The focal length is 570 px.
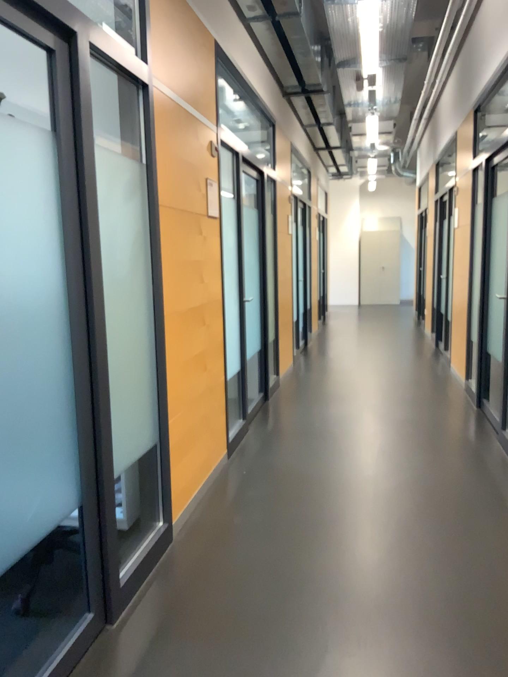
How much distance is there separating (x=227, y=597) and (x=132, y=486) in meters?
0.79

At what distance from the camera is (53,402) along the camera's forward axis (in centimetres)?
179

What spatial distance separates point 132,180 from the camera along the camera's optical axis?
245 cm

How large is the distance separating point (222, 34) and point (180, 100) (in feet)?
3.25

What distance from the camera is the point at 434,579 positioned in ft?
7.70

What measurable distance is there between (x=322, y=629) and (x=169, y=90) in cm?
241

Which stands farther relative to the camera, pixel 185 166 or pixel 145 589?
pixel 185 166

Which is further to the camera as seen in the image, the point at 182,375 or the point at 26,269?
the point at 182,375

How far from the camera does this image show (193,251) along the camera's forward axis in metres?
3.03

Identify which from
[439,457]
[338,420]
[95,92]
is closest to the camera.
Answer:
[95,92]

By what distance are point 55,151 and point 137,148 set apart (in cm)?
70

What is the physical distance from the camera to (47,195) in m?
1.77

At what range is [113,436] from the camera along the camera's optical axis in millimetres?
2309

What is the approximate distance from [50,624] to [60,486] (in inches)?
25.6

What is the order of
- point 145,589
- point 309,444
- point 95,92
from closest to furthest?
point 95,92 < point 145,589 < point 309,444

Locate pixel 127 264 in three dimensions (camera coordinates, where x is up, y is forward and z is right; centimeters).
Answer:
(31, 242, -54)

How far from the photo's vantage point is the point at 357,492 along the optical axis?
3.21m

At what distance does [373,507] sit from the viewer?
3.01 metres

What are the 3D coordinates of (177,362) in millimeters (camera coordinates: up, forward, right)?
(-128, 2820, -385)

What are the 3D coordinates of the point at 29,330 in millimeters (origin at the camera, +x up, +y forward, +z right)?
(17, 1657, -658)

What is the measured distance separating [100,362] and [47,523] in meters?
0.55

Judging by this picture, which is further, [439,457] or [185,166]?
[439,457]

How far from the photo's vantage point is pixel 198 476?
3.23 metres
